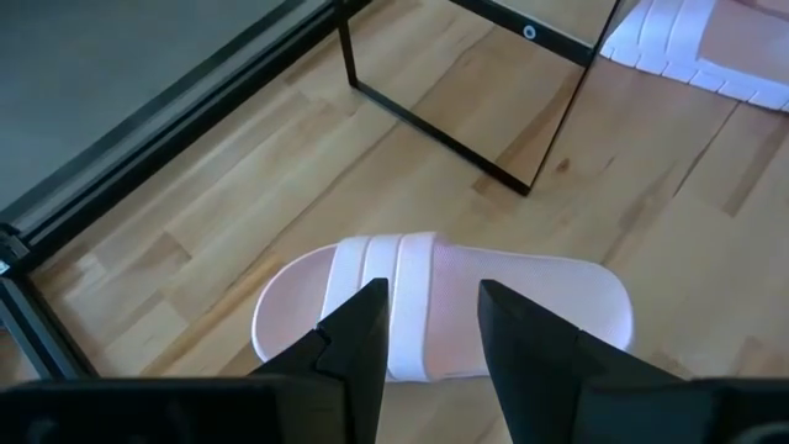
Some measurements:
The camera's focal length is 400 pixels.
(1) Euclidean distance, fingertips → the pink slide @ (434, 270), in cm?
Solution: 15.0 centimetres
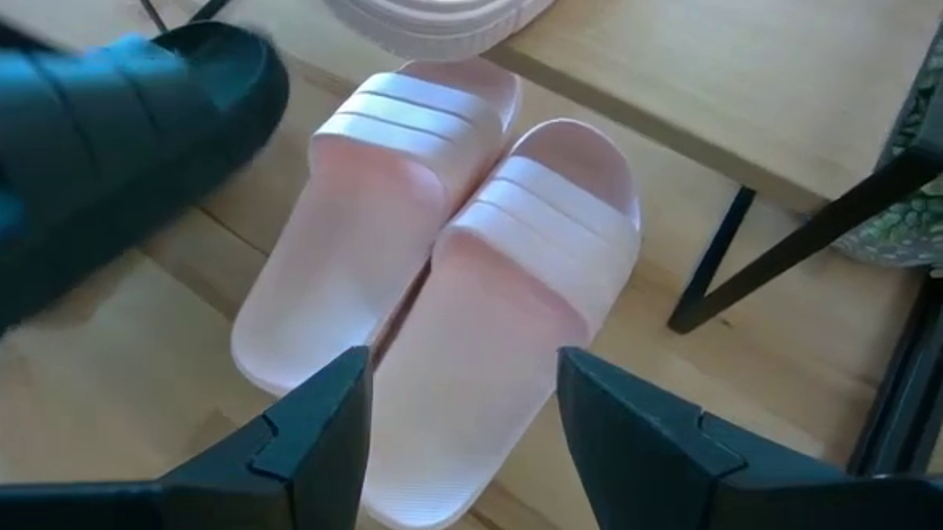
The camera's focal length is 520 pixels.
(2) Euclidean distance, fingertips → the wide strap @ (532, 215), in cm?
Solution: 17.3 centimetres
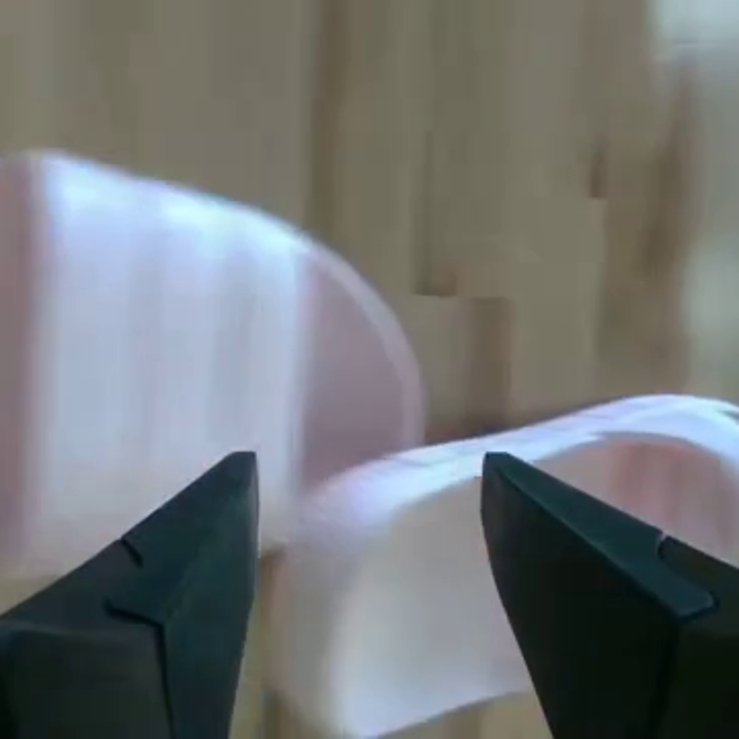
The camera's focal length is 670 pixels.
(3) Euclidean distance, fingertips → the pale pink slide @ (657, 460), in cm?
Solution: 17.5 centimetres
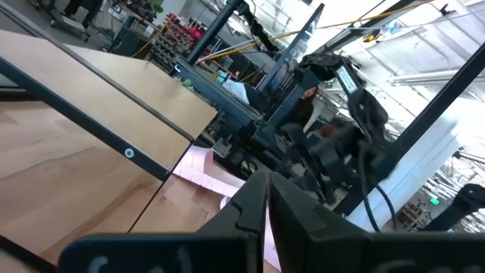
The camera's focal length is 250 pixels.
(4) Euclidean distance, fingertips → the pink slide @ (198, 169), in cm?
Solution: 36.9 centimetres
